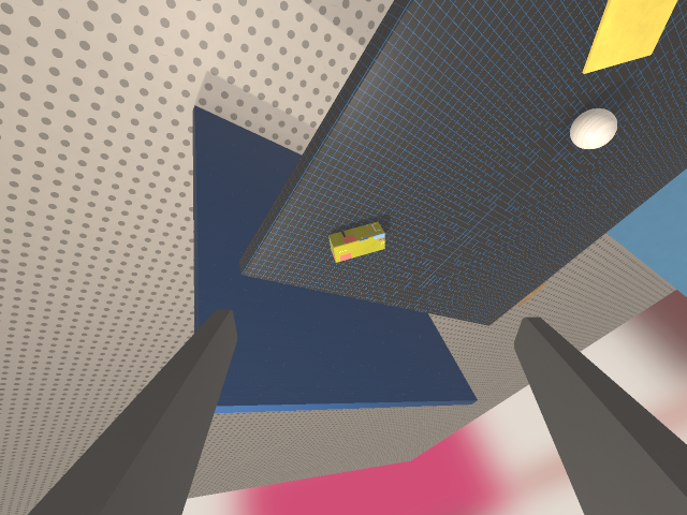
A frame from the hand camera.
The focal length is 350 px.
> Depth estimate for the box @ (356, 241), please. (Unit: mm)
440 millimetres.
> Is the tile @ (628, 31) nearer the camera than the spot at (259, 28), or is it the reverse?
The tile @ (628, 31).
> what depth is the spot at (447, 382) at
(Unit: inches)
30.7 inches.
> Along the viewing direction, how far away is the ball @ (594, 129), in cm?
40.8 centimetres.
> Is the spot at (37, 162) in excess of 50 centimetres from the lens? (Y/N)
Y.
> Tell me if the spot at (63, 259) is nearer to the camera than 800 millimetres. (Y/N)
N.
